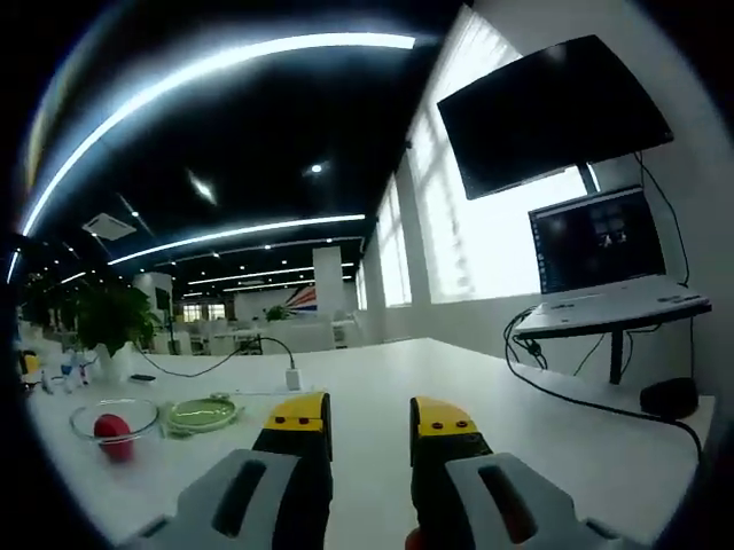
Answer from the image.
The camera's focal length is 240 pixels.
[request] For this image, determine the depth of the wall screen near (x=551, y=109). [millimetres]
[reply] Depth: 364 millimetres.
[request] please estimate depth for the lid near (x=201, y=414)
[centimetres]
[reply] Roughly 32.1 centimetres from the viewpoint.
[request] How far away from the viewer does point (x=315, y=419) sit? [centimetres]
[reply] About 8.0 centimetres.
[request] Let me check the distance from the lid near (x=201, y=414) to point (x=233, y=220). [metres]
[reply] Somewhere around 4.282 metres.
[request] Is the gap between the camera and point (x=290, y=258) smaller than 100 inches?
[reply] no
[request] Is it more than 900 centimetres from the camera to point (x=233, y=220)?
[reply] no
